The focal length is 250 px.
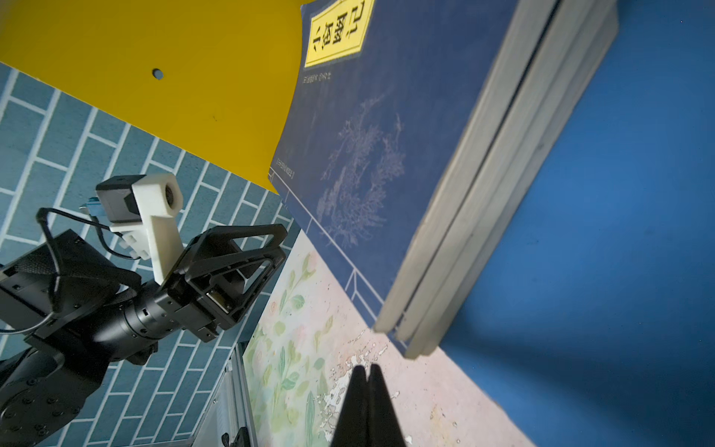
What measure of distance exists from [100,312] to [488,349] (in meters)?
0.312

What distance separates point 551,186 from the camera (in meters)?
0.089

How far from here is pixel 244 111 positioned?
0.196m

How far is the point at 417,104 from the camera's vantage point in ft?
0.282

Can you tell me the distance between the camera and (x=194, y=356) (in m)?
0.596

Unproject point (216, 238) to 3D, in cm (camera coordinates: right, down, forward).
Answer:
(-14.8, 0.4, 25.5)

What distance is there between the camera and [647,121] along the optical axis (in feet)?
0.247

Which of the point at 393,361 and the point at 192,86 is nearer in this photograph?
the point at 192,86

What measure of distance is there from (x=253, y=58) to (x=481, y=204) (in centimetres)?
19.7

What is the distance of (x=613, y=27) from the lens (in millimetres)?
83

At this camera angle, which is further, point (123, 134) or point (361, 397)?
point (123, 134)

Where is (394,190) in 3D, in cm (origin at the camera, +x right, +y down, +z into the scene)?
(1.1, -1.4, 8.7)

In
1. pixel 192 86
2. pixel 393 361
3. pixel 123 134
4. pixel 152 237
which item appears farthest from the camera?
pixel 123 134

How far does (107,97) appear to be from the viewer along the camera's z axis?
0.158 meters

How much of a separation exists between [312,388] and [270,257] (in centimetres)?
24.2

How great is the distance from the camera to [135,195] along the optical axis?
19.1 centimetres

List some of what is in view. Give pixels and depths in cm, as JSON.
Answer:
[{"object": "navy books", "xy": [386, 155], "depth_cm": 9.4}]

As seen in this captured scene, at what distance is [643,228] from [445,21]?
0.266 ft
